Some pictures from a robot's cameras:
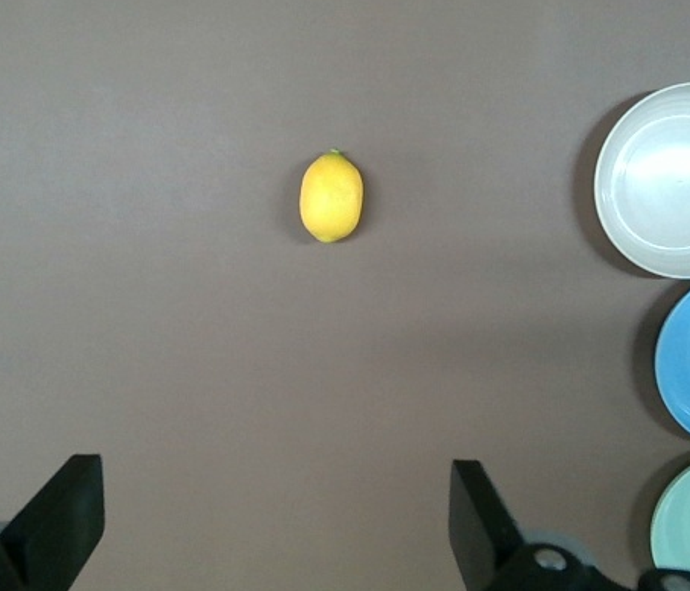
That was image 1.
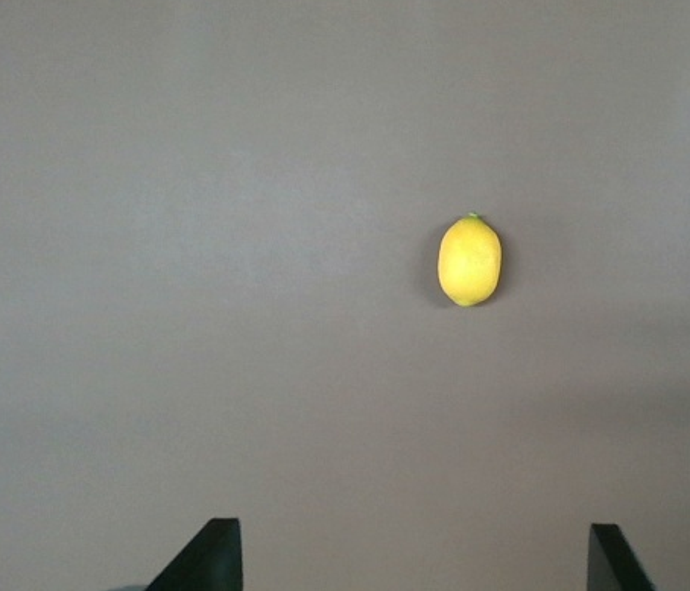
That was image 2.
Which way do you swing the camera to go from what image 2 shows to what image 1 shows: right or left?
right
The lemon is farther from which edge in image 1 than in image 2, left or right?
right
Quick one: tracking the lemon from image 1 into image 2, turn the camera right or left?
right
